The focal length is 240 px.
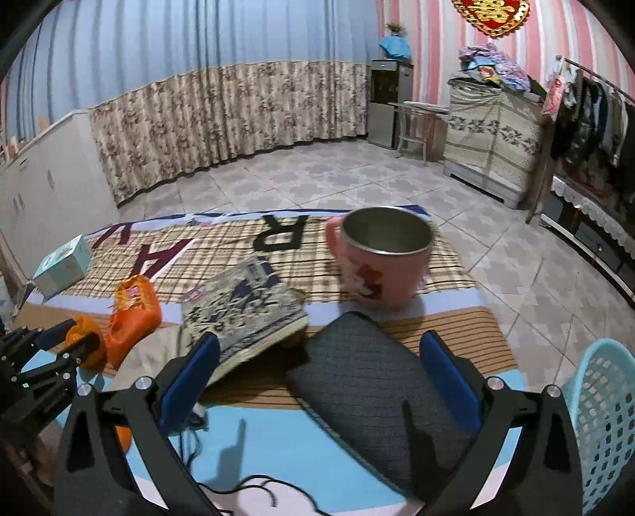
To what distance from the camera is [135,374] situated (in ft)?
0.455

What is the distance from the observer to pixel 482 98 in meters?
1.175

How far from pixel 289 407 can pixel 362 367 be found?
0.190 feet

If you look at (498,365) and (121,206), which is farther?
(121,206)

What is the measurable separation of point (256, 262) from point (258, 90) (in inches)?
90.73

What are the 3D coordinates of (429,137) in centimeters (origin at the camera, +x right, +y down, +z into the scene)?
(109.4, -121.2, 202.5)

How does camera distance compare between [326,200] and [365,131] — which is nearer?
[326,200]

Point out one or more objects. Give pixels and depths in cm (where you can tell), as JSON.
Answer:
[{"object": "light blue mesh basket", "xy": [603, 401]}, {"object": "dark grey pouch", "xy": [369, 377], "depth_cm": 14.5}]

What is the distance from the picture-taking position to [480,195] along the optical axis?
5.016ft

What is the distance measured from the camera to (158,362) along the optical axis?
0.458 feet

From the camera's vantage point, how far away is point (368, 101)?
2368 mm

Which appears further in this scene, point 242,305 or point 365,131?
point 365,131

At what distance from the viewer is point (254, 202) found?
55.84 inches

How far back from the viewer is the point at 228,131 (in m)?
1.894

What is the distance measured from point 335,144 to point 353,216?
2.570 meters

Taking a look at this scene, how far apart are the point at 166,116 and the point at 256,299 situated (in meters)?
2.169

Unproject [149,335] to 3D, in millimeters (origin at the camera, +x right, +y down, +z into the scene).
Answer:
(-142, 63, 163)

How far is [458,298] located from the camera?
0.210m
